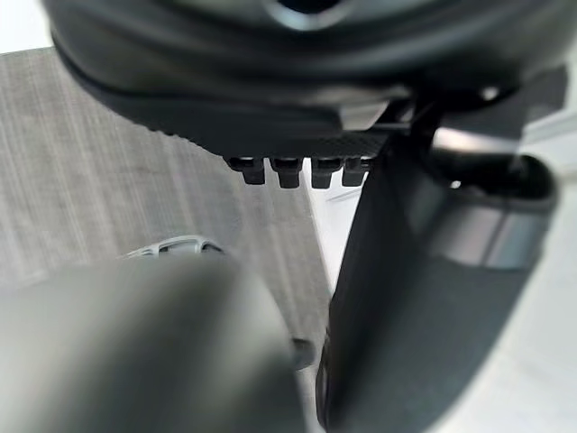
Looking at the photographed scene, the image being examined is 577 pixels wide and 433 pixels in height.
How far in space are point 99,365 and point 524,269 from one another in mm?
98

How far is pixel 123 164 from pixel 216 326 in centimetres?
56.3

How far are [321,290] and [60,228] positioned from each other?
0.561 meters

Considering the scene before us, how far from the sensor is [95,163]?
0.539 meters

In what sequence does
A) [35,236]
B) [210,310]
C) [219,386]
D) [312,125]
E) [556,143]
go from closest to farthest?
1. [312,125]
2. [219,386]
3. [210,310]
4. [556,143]
5. [35,236]

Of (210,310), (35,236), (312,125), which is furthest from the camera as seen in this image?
(35,236)

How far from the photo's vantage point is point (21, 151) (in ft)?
1.656

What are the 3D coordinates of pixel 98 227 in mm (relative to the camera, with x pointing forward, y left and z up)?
(543, 406, 3)

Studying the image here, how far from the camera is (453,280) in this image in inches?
1.88

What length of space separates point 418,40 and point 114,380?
0.095 m

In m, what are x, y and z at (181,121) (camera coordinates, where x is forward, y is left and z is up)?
(0.061, 0.027, 0.024)

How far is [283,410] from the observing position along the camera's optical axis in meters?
0.123

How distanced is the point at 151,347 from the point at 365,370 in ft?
0.203

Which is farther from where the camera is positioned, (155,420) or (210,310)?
(210,310)

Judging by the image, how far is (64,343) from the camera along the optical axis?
7.5cm

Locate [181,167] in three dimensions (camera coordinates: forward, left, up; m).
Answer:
(0.579, 0.255, 0.132)

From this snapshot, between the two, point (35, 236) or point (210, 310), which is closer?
point (210, 310)

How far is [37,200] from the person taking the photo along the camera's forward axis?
515mm

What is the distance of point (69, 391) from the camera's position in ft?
0.203

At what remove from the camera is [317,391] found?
82 millimetres

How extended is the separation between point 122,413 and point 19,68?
2.414 ft

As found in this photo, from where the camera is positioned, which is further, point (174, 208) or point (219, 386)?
point (174, 208)

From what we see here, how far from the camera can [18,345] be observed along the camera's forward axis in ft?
0.239
